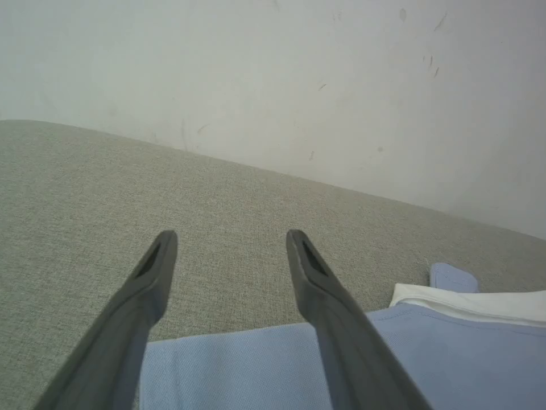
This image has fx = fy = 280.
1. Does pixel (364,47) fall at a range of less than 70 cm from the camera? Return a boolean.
True
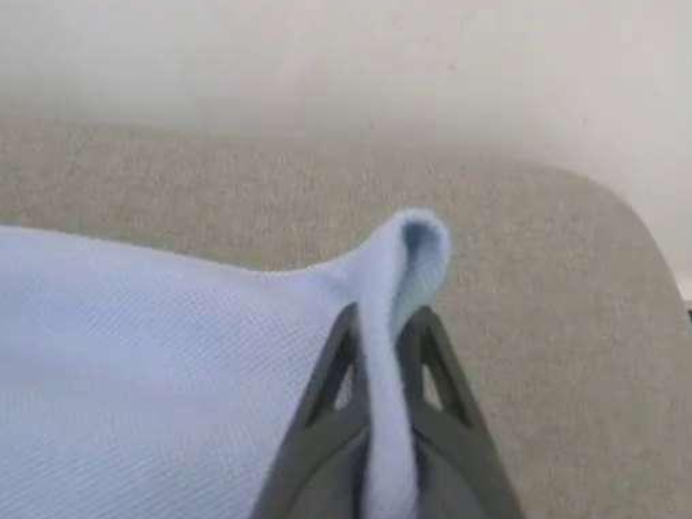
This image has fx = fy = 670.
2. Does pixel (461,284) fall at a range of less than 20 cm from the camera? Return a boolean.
False
